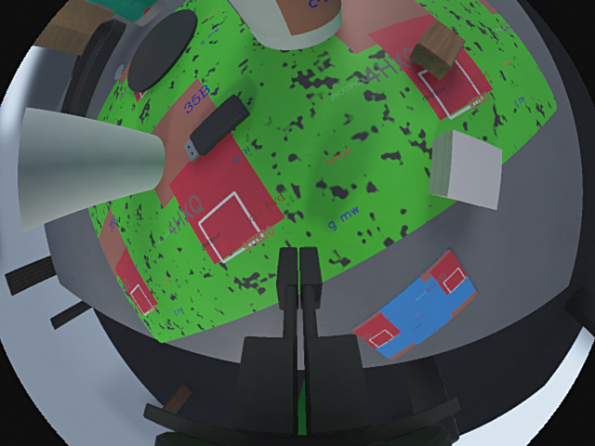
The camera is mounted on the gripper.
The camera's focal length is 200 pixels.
The card seen at (418, 308) and the block seen at (466, 169): which of them is farther from the lens?

card

Is the cup seen at (99, 167) more in the foreground than the coaster seen at (163, 52)?

yes

The card seen at (418, 308) to the block seen at (466, 169), how far? Use millimeters. Digits only.

93

What's the camera's distance to the plug seen at (216, 127)? Use millimeters. Digits only.

104

